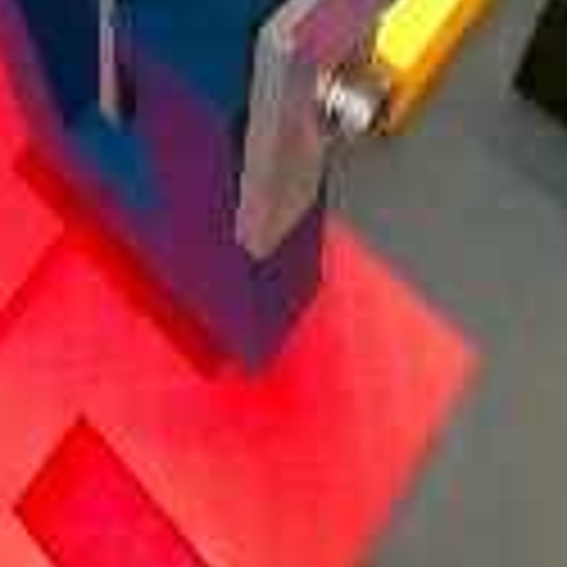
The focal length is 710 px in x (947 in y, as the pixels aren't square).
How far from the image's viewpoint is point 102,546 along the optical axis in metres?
0.266

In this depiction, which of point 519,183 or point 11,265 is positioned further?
point 519,183

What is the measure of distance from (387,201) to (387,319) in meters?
0.084

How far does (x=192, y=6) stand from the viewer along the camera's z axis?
0.431ft

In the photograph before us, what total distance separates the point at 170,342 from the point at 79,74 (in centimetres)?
8.9

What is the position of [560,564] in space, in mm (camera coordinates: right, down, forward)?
(102, 79, 286)

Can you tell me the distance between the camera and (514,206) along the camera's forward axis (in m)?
0.331

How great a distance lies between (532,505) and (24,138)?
22.5cm

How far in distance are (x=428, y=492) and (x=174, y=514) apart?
0.110 m

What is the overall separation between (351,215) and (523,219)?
7.3cm

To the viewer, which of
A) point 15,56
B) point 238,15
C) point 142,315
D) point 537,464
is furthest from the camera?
point 537,464

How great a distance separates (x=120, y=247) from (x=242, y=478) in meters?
0.084

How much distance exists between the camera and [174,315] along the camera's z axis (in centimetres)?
26.3

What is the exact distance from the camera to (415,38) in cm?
31.0

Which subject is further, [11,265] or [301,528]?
[11,265]

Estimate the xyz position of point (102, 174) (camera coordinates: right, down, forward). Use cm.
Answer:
(-5.2, -2.3, 19.8)

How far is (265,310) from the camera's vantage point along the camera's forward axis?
184 mm

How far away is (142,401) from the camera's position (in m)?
0.241

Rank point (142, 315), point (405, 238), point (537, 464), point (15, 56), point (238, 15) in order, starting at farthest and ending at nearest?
point (405, 238) > point (537, 464) > point (142, 315) > point (15, 56) > point (238, 15)

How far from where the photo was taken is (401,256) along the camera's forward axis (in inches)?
12.65

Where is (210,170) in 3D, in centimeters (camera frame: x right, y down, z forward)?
(-1.5, -1.7, 14.1)

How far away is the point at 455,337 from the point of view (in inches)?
9.96
